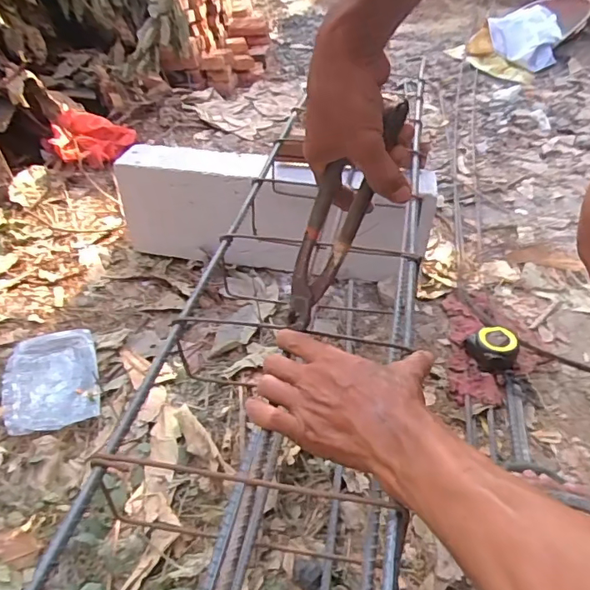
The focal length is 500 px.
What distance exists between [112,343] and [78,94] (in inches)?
32.23

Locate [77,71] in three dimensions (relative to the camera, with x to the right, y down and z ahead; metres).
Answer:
(-0.577, -0.592, 1.337)

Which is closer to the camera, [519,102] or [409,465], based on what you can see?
[409,465]

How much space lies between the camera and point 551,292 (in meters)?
0.965

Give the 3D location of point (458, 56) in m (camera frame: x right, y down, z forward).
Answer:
(0.695, -1.013, 2.141)

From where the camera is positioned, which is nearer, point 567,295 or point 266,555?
point 266,555

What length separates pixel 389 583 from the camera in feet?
1.056

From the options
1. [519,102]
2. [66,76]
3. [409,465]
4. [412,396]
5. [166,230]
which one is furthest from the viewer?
[519,102]

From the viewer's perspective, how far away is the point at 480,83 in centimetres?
192.7

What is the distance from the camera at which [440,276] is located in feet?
3.221

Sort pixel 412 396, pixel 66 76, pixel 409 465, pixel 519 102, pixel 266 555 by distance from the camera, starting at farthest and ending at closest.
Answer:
pixel 519 102
pixel 66 76
pixel 266 555
pixel 412 396
pixel 409 465

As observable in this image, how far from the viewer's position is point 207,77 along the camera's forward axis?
5.442 ft

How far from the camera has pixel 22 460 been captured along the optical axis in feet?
2.228

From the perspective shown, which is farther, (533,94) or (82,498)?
(533,94)

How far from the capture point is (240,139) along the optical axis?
4.645 feet

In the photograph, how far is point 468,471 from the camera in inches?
11.87

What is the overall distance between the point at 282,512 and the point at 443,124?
1406 millimetres

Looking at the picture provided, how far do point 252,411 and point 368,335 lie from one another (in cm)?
46.6

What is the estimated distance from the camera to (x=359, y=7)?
34.6 centimetres

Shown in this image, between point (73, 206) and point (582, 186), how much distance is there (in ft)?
4.122

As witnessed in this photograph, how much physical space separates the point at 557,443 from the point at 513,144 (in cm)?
110.7

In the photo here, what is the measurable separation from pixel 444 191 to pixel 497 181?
0.165 m

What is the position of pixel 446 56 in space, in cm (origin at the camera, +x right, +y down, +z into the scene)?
(64.9, -102.5, 216.8)
